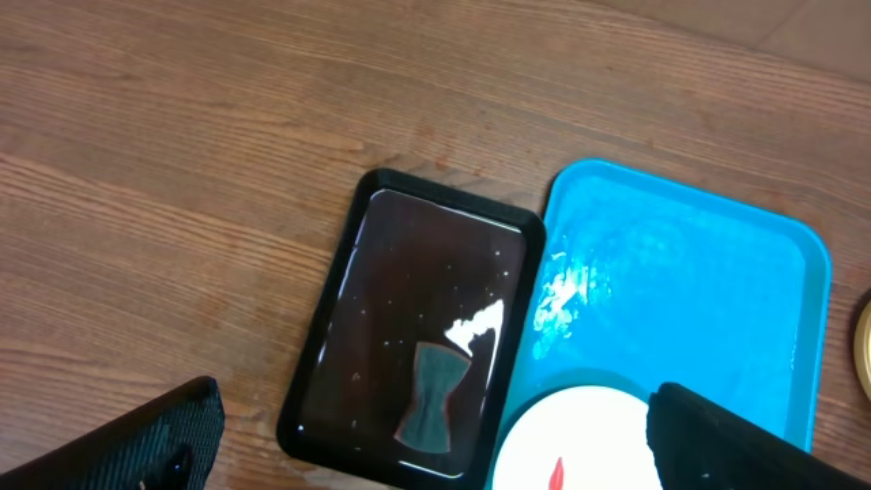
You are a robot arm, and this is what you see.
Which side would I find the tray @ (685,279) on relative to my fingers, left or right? right
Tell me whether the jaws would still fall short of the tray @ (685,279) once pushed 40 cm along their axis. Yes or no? no
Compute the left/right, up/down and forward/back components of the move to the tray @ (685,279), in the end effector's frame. right 25.8 cm, down 16.1 cm, forward 32.6 cm
